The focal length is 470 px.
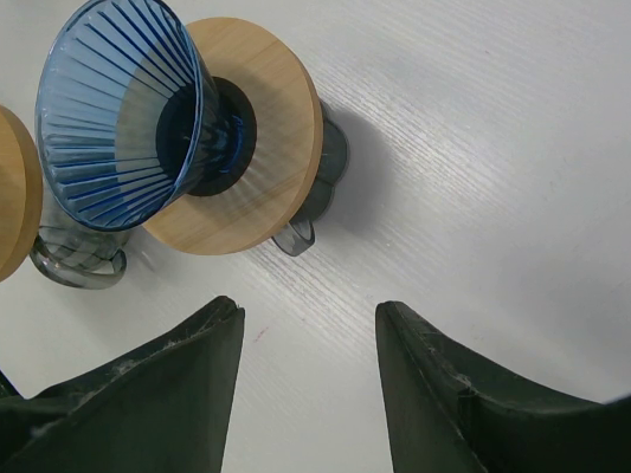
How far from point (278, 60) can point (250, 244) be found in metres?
0.089

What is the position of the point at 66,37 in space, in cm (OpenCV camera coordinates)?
(-10.7, -8.6, 20.1)

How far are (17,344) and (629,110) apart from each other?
0.507 meters

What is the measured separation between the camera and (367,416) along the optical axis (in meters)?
0.302

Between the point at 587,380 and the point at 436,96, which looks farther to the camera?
the point at 436,96

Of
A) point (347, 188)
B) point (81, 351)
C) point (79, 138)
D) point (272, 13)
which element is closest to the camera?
point (79, 138)

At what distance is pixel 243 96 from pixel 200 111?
63 mm

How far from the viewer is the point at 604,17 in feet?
0.837

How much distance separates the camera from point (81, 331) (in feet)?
1.292

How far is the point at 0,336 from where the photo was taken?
43.2 cm

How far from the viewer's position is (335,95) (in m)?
0.311

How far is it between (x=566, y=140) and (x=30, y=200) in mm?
309

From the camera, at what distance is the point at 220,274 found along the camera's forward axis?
1.124 feet

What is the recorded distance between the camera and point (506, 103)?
0.895ft

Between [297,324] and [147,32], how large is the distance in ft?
0.655

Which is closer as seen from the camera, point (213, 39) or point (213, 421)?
point (213, 421)

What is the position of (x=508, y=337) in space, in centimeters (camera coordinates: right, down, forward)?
(11.4, 6.0, 27.1)

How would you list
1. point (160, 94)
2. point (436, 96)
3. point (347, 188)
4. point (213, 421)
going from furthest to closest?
point (347, 188)
point (436, 96)
point (160, 94)
point (213, 421)

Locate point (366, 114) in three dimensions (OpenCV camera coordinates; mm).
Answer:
(33, -79, 303)

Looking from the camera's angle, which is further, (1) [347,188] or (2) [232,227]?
(1) [347,188]

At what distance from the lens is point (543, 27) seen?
26.6 centimetres

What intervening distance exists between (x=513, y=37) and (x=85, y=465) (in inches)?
11.72

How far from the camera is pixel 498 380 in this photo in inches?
3.16
